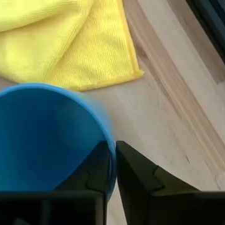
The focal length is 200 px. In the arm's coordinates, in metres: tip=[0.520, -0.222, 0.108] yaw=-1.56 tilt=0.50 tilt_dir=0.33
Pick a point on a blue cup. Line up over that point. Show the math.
Blue cup: pixel (32, 140)
Going straight down, the gripper lands at: (122, 143)
Error right in the image ≈ -0.062 m
Error up in the image ≈ 0.003 m
Image right, in the arm's axes = (cos(yaw), sin(yaw)) = (cos(-1.56), sin(-1.56)) = (0.011, -1.000)
Image up, in the arm's axes = (-sin(yaw), cos(yaw)) = (1.000, 0.011)
Move = error right × image right + error up × image up = -0.062 × (0.011, -1.000) + 0.003 × (1.000, 0.011) = (0.002, 0.062) m
Target = tip + move = (0.520, -0.222) + (0.002, 0.062) = (0.522, -0.160) m
Distance to move = √(0.002² + 0.062²) = 0.062 m
Lined up already (within 0.02 m)? 0.062 ≥ 0.02, so no
